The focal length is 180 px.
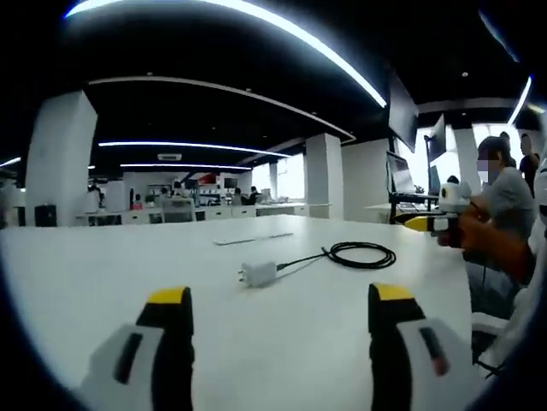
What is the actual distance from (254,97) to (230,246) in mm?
3034

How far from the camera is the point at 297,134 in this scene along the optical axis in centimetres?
497.1

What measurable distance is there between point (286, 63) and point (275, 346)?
302.2 centimetres

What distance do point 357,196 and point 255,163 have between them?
12.526ft

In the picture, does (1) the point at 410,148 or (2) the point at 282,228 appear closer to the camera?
(2) the point at 282,228

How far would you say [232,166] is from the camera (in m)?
6.471

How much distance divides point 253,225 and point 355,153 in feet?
17.681

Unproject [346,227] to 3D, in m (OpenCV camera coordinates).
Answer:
(0.306, 0.100, 0.744)

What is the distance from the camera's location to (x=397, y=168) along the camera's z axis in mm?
861

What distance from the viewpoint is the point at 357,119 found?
12.752 feet

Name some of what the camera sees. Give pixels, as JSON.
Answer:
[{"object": "broad white table", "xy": [102, 274]}]

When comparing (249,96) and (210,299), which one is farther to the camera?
(249,96)

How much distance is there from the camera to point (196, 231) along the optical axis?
715 millimetres

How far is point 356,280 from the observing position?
258 mm

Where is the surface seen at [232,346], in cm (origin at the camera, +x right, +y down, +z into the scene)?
(-4.1, 13.4, 12.8)

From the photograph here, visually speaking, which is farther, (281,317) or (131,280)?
(131,280)

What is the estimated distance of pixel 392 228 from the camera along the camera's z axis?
644mm

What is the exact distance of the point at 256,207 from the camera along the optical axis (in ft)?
9.887
